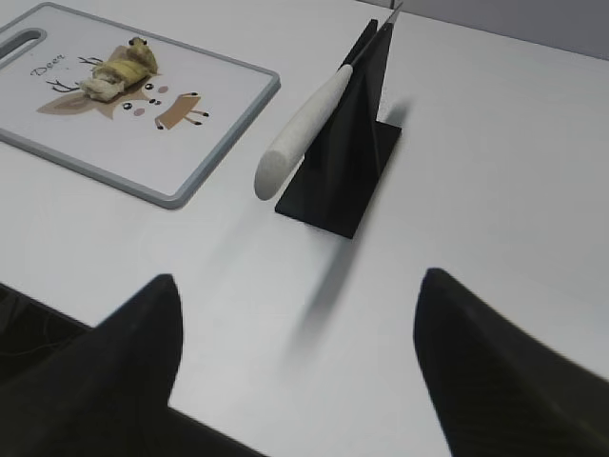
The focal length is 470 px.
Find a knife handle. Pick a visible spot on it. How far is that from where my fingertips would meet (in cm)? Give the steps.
Where the fingertips would meet: pixel (301, 309), depth: about 12.1 cm
Knife handle: pixel (300, 143), depth: about 29.2 cm
Forward = object depth - fingertip depth = 29.2 - 12.1 = 17.1 cm
Right of the fingertips: about -0.3 cm
Down from the fingertips: about -6.8 cm
Distance = sqrt(forward^2 + right^2 + down^2) = sqrt(17.1^2 + (-0.3)^2 + (-6.8)^2) = 18.4 cm
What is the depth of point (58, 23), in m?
0.62
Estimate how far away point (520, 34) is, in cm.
63.2
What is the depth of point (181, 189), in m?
0.45
